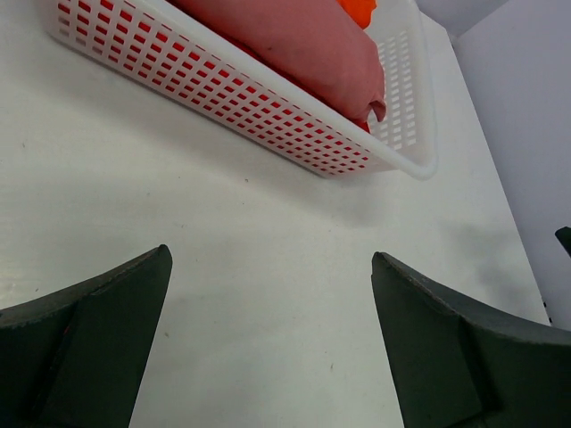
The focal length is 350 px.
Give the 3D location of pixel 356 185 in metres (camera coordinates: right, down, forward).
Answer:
(0.083, -0.036, 0.403)

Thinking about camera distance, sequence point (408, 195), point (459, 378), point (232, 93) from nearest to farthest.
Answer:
1. point (459, 378)
2. point (232, 93)
3. point (408, 195)

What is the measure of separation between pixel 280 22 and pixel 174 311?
220mm

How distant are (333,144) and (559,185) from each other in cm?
64.2

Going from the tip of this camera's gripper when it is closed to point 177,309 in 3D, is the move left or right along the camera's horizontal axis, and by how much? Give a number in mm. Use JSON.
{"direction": "left", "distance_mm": 68}

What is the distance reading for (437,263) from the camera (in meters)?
0.457

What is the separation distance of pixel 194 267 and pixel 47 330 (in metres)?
0.183

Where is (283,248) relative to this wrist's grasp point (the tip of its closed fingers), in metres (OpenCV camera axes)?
(0.005, 0.011, 0.162)

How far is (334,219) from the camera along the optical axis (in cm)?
36.2

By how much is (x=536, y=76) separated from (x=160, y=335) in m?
0.860

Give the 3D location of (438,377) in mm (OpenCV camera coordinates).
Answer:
(38, 40, 85)

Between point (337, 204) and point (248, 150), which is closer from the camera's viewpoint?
point (248, 150)

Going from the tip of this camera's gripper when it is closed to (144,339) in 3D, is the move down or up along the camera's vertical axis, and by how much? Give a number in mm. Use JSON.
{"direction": "down", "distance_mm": 26}

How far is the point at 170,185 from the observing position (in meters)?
0.264

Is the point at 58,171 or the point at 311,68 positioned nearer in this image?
the point at 58,171

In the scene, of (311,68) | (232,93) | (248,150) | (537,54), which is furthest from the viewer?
(537,54)

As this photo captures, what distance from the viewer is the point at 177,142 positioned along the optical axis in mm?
278

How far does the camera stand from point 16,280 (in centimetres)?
19.1

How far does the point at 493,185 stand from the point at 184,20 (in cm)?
66.2

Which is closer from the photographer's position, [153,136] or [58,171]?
[58,171]

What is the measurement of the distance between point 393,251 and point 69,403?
0.371 m

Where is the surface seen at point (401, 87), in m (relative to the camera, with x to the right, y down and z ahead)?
(0.126, -0.137, 0.371)

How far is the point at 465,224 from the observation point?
0.541m

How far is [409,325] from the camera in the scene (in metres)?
0.105

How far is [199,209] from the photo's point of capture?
0.894ft

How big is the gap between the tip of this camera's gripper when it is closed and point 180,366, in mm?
130

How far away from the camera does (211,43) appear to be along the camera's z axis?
7.53 inches
